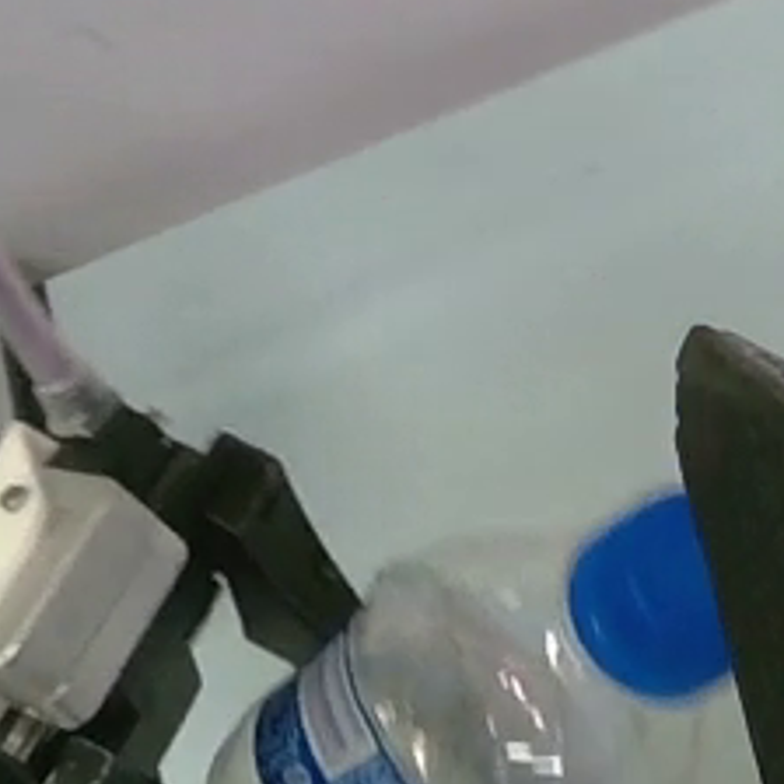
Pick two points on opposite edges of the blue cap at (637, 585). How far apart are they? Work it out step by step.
True size ≈ 2.9 cm
Opposite edges: (620, 515), (666, 701)
Apparent size = √((666 - 620)² + (701 - 515)²) = 192 px
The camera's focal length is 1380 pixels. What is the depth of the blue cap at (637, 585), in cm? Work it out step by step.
Depth = focal length × true size / apparent size = 1380 × 2.9 / 192 = 20.8 cm
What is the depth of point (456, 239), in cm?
78.5
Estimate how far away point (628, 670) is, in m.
0.212
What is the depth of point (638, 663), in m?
0.211
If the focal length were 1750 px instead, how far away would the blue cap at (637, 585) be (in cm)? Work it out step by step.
Depth = focal length × true size / apparent size = 1750 × 2.9 / 192 = 26.4 cm
